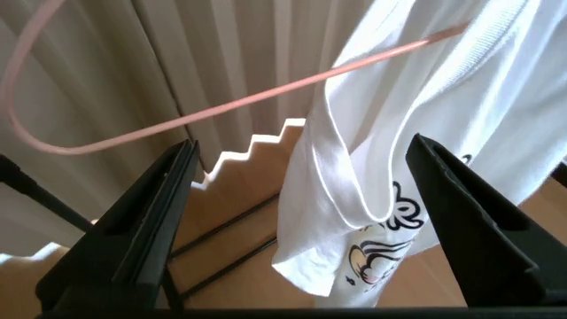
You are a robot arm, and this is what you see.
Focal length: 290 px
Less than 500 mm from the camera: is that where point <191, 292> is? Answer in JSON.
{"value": false}

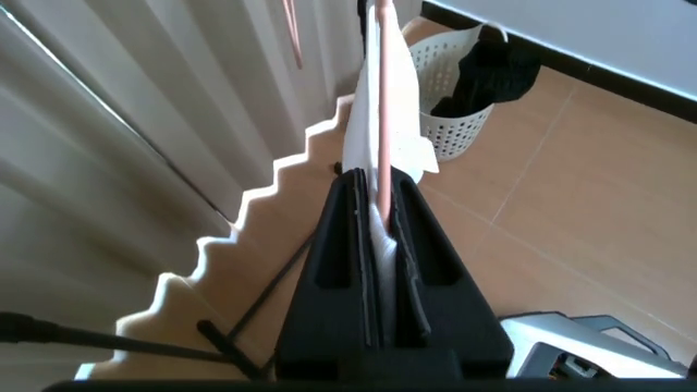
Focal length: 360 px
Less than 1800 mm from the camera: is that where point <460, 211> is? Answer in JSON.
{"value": true}

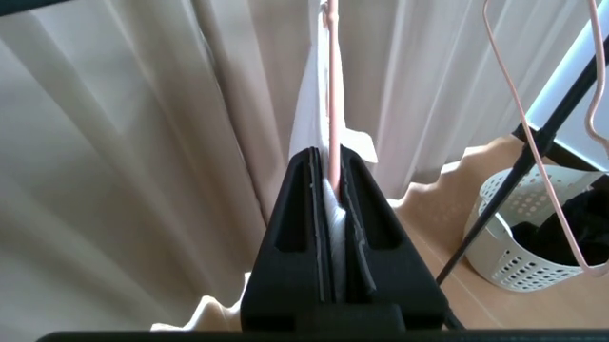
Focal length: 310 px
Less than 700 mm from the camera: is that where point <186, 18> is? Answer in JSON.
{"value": true}

